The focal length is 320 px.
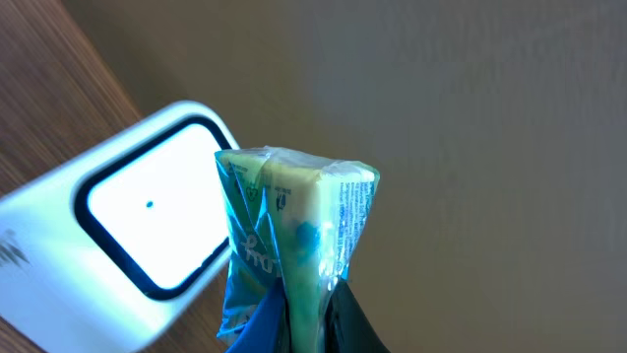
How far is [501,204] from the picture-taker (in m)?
0.235

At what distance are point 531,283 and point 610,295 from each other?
0.184 feet

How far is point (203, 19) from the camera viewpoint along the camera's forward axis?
211mm

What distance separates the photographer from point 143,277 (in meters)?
0.151

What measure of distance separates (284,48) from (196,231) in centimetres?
12.8

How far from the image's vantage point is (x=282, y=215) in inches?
3.06

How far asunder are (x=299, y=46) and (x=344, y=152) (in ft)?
0.266

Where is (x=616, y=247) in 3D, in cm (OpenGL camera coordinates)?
(22.0, -5.2, -23.3)

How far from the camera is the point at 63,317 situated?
13.8 cm

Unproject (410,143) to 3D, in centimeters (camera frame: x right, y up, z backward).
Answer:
(6.9, 2.3, -22.6)

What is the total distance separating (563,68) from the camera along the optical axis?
18.2cm

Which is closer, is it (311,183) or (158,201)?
(311,183)

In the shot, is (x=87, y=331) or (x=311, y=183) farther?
(x=87, y=331)

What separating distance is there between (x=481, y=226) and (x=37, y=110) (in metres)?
0.312

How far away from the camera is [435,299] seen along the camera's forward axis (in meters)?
0.300

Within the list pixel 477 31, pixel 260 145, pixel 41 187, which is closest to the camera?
pixel 41 187

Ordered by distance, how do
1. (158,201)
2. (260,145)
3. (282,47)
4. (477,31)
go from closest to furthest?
(158,201) → (477,31) → (282,47) → (260,145)

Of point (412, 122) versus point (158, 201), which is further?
point (412, 122)

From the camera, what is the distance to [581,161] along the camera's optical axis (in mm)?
206

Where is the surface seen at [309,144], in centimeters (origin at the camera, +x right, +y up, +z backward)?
(-0.3, 2.4, -24.3)

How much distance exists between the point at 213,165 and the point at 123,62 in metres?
0.129

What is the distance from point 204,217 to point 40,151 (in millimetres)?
105

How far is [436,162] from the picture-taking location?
0.228 m
